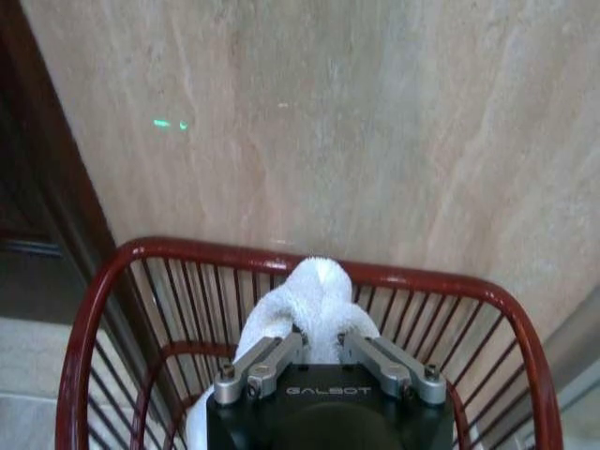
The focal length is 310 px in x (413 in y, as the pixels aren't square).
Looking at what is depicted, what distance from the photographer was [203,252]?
0.280 metres

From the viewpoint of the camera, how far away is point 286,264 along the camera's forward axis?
0.284 m

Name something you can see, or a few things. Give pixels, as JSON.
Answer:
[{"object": "single hamper", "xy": [95, 309]}]
